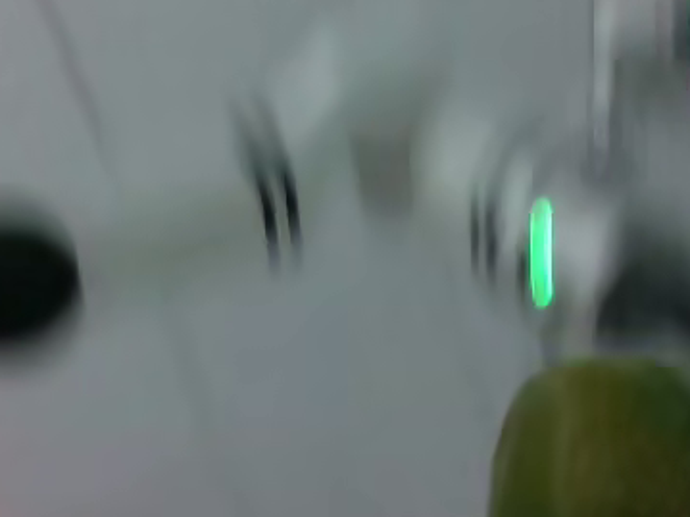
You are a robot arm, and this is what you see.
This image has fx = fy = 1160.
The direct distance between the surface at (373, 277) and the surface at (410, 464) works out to 197 millimetres.
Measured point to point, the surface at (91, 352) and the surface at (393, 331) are 301 millimetres apart.
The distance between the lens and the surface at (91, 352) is 1160 millimetres.
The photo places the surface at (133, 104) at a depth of 1034 millimetres.
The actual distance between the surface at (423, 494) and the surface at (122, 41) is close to 527 millimetres.
